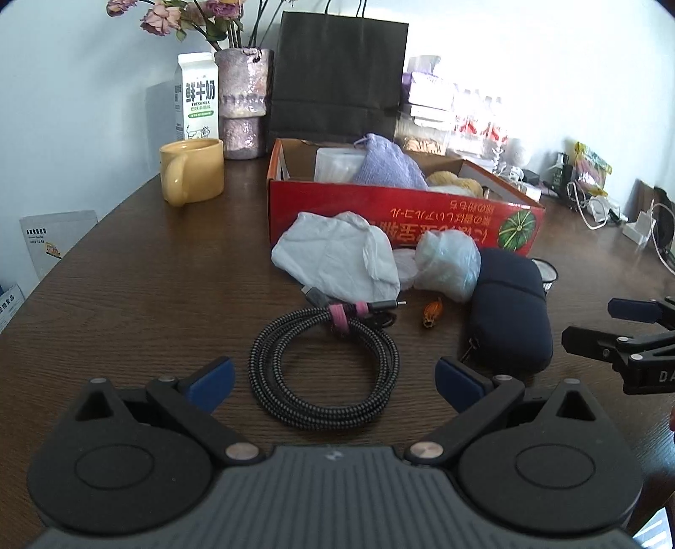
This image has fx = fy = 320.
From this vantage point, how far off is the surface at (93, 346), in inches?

7.1 in

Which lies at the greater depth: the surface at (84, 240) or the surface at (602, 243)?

the surface at (602, 243)

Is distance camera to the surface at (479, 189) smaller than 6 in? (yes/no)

no

